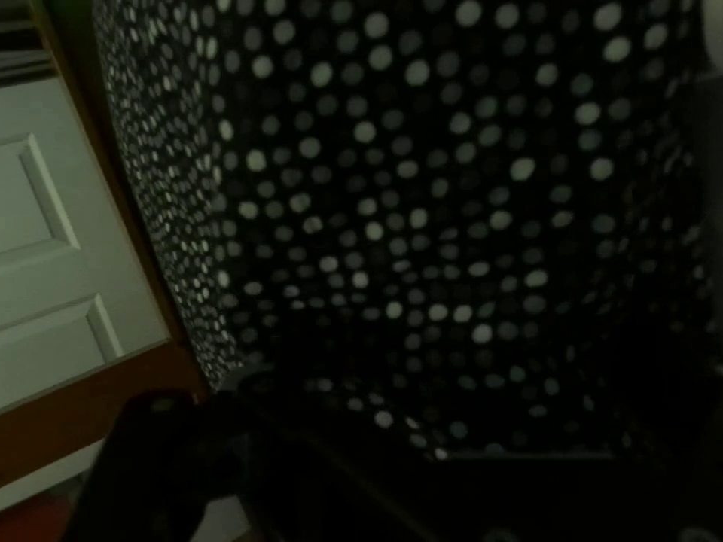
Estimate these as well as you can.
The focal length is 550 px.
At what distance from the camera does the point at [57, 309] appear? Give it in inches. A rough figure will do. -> 53in
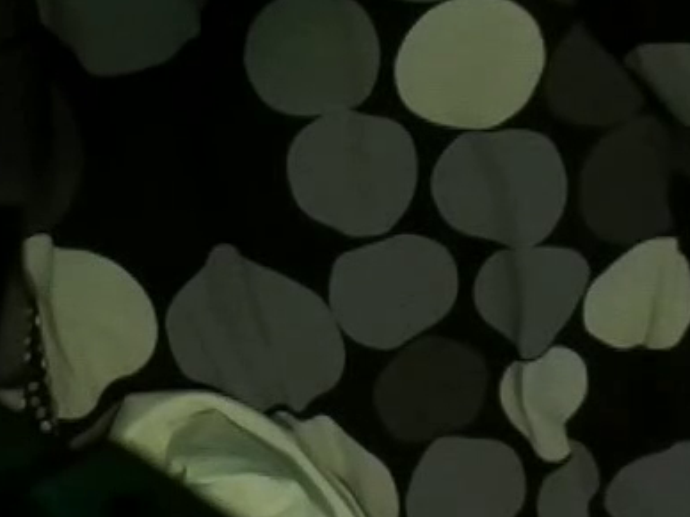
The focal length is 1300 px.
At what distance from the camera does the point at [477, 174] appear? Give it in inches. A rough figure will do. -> 22in
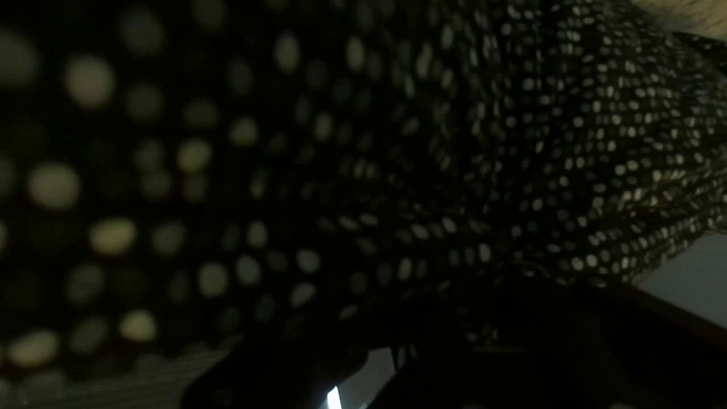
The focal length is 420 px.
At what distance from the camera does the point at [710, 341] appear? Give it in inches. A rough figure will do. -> 4in
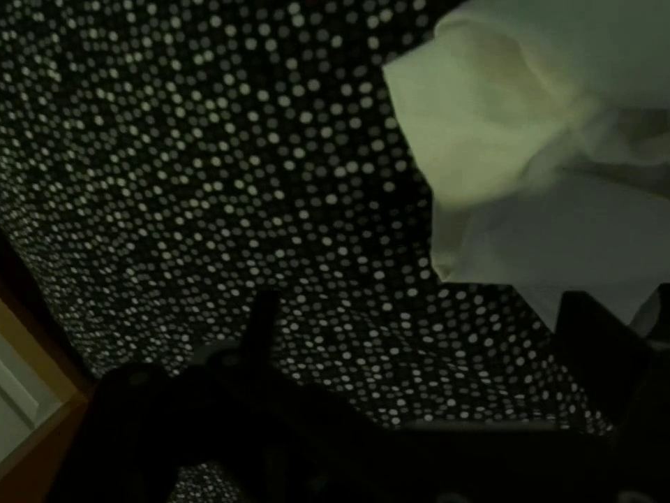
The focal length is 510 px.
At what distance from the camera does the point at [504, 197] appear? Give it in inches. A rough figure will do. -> 8in
